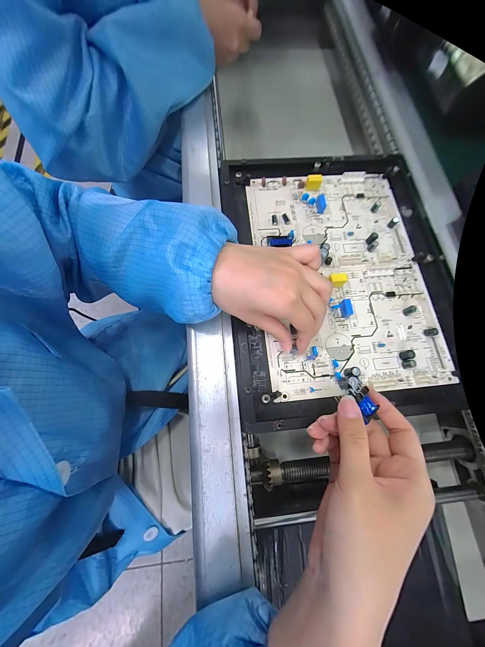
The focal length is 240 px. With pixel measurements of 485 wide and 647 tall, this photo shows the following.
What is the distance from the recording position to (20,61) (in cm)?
22.5

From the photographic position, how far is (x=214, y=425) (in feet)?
0.71

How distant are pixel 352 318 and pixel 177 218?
20.3cm

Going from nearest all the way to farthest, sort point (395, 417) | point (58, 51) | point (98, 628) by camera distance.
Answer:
point (395, 417) → point (58, 51) → point (98, 628)

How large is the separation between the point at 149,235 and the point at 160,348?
0.24m

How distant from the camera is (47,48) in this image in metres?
0.23

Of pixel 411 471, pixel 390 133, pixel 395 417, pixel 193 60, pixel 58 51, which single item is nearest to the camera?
pixel 411 471

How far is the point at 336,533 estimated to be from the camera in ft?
0.45

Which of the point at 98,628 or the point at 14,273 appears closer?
the point at 14,273

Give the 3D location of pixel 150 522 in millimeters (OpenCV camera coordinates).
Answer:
(-132, 284, 336)

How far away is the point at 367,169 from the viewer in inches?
12.25

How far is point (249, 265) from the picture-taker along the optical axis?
192 mm

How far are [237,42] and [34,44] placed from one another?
22.3cm

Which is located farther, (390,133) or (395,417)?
(390,133)

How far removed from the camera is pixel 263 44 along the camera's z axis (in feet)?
1.45

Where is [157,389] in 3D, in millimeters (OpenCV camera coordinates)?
(-132, 101, 364)

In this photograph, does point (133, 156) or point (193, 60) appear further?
point (133, 156)

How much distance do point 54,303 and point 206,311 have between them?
0.15 meters

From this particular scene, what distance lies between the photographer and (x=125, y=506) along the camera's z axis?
12.58 inches

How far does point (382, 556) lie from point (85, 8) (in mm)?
531

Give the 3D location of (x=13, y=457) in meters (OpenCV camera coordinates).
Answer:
(-0.144, 0.084, 0.148)

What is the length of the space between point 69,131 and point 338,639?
49.0cm

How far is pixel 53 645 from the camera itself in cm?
67.0
